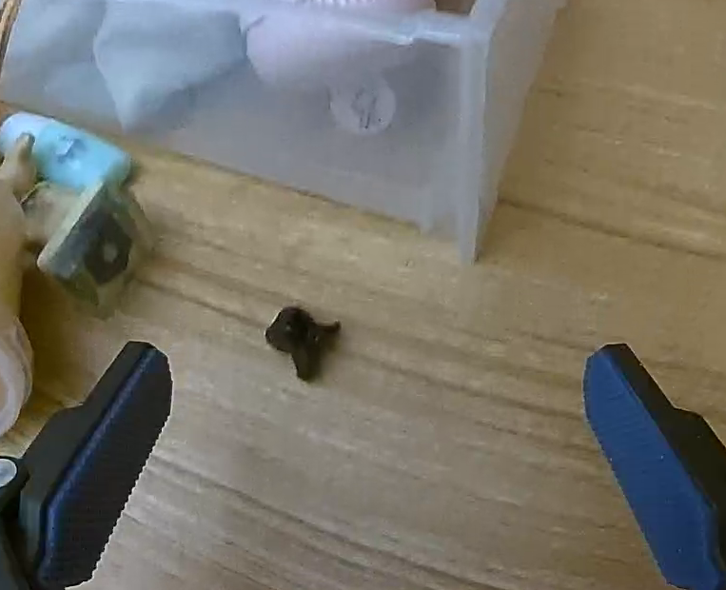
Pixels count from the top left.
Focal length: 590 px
[request] Can you tell if pixel (661,412) is more than 14 cm away from the camera? True or false?
[reply] false
[request] Could you tell me how far apart pixel (94,416) and pixel (32,555) really are, in cm?
[reply] Roughly 2.8 cm.
[request] How big is the depth gap between pixel (135,241) and pixel (94,416), in cm?
[reply] Roughly 8.5 cm.
[request] farther from camera: pixel (706,220) or pixel (32,555)?
[reply] Pixel (706,220), by depth.
[request] From where this photo was taken, how far away is pixel (359,267), in cm?
[reply] The depth is 16.8 cm.
[request] Estimate how far from the lens pixel (272,501) is. Report lengths in cm.
[reply] Estimated at 13.7 cm.
